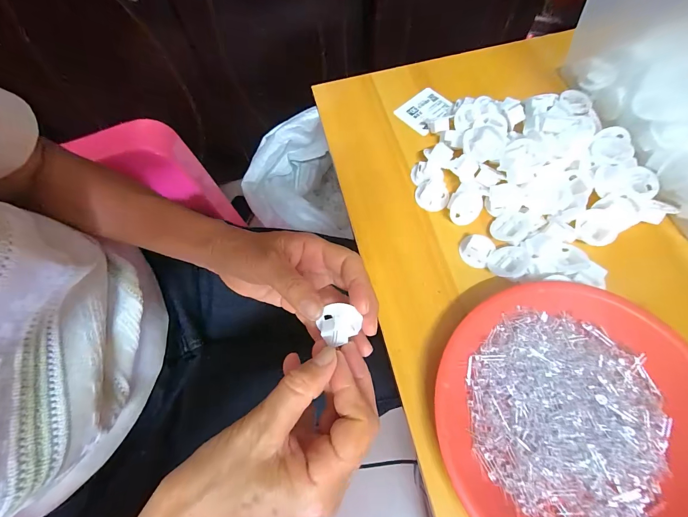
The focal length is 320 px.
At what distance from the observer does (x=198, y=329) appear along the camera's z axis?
372mm

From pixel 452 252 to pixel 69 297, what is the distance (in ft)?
1.067

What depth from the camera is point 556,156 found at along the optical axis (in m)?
0.294

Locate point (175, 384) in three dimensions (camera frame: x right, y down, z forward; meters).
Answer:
(-0.183, 0.137, 0.345)

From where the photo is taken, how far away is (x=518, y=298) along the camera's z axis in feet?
0.834

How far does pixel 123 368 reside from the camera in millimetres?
282

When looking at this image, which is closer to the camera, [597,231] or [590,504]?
[590,504]

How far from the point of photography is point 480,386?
0.241 m

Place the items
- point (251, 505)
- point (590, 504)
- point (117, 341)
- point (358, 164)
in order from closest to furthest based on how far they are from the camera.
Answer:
point (251, 505) < point (590, 504) < point (117, 341) < point (358, 164)

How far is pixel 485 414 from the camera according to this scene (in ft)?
0.774

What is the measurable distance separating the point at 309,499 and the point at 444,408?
0.114 m

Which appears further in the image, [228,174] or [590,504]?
[228,174]

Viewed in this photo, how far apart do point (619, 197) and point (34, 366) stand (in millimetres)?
491

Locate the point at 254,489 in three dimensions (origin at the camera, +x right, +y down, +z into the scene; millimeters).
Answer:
(-43, 111, 154)

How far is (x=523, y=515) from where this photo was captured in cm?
21.1

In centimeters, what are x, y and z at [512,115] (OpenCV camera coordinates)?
(17.4, -14.7, 33.0)

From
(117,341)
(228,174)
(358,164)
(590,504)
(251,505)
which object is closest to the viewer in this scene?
(251,505)

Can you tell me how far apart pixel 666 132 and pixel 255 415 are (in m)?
0.417

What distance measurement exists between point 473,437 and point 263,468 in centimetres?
15.3

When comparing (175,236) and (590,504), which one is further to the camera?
(175,236)

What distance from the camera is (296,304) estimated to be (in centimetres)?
22.3

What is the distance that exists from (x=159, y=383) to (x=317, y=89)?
382 millimetres

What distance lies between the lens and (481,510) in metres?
0.204
